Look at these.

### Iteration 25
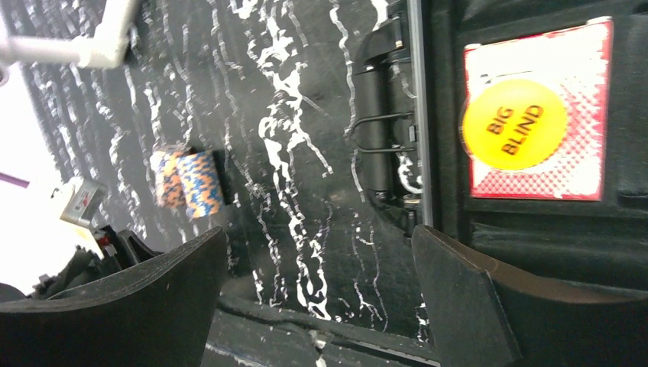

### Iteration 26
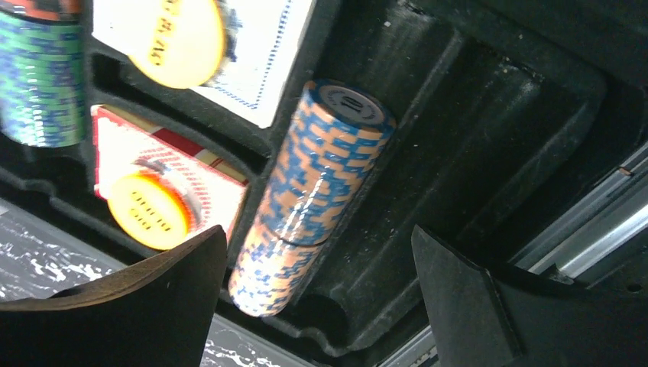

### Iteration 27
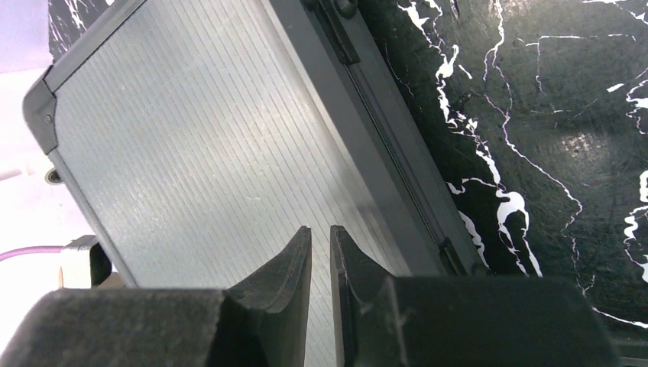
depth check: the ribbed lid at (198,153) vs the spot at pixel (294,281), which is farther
ribbed lid at (198,153)

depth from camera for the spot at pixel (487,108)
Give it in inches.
8.1

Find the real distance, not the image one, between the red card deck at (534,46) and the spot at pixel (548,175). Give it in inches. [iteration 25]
2.8

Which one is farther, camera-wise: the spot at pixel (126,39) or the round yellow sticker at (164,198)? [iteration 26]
round yellow sticker at (164,198)

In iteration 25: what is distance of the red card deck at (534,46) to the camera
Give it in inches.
6.8

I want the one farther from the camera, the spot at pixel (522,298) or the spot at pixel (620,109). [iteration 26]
spot at pixel (620,109)

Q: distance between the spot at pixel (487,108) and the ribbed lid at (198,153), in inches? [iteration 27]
7.0

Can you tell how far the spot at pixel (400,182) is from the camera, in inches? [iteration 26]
6.6

